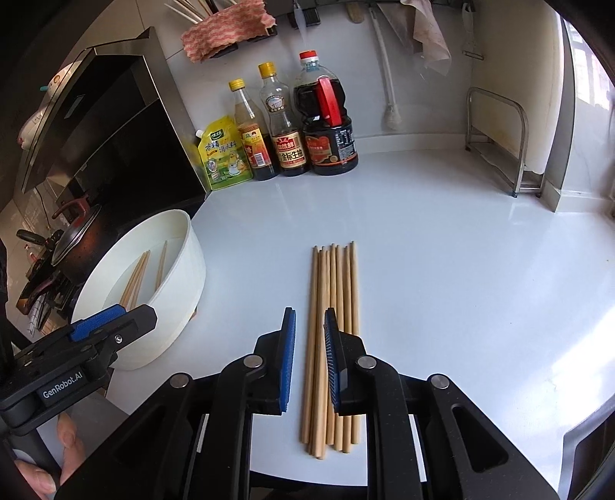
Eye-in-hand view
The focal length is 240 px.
### Along the viewing direction, how far away is the surface at <297, 327>?
about 24.5 centimetres

### Quick check: how far is the surface at <339, 194> from the surface at <257, 242>?
about 16.4 centimetres

### how far the surface at <243, 170> from the surface at <440, 99>
about 50.3 centimetres

### If I drew a straight line from the surface at <238, 199> to the surface at <297, 327>, how long would it be?
about 35.4 centimetres

### what's the gap in depth from the surface at <308, 334> to the surface at <243, 170>
about 30.1 centimetres

### Relative to the camera, is the surface at <257, 242> nearer than the surface at <238, 199>?
yes

### How far is the surface at <440, 99> from where the picture was taken?
about 37.4 centimetres

